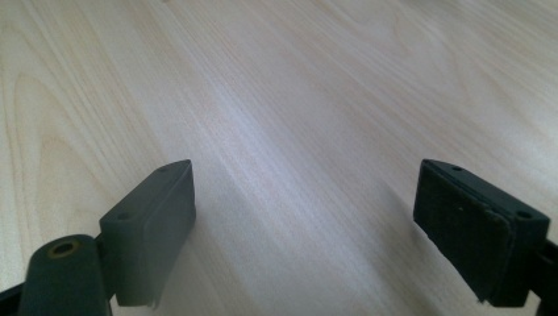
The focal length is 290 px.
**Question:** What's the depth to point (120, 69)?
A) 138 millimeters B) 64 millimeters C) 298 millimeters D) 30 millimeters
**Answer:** A)

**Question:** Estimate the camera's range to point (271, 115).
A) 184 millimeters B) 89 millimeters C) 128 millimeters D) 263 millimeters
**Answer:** C)

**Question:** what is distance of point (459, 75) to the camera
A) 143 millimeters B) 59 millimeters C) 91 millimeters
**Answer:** A)

